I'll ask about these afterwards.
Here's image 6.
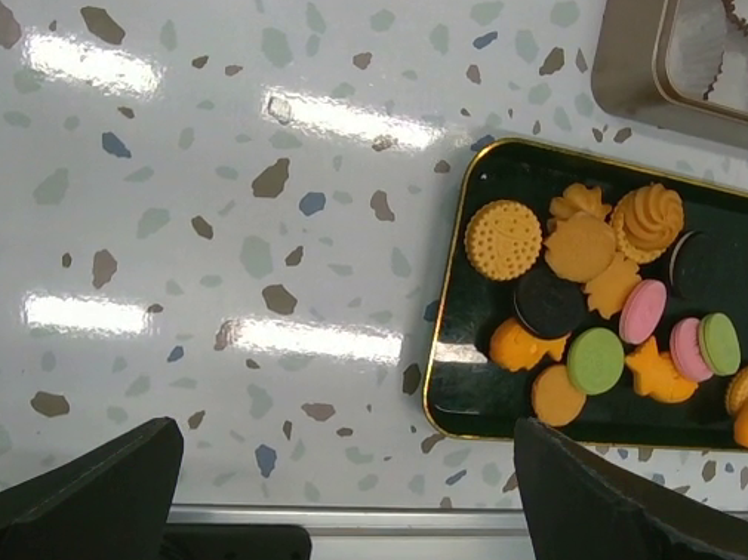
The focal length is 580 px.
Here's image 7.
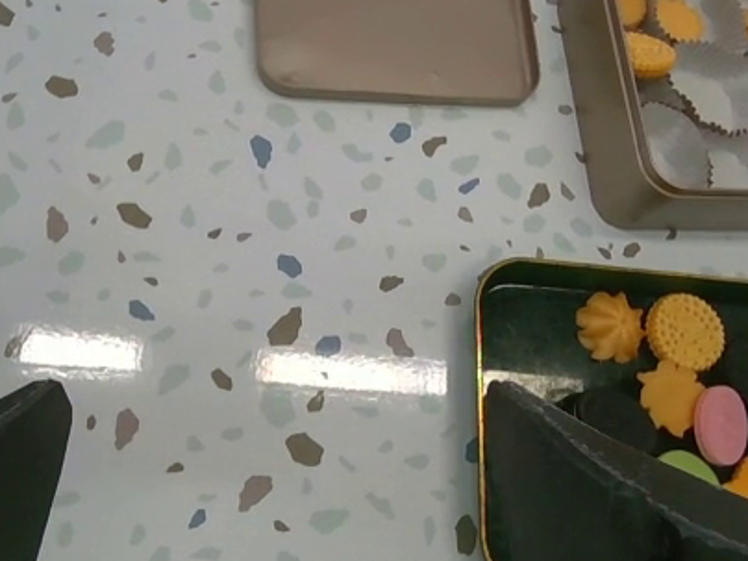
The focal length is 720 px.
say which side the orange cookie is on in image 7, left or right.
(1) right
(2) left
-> (1) right
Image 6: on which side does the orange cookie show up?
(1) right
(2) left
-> (1) right
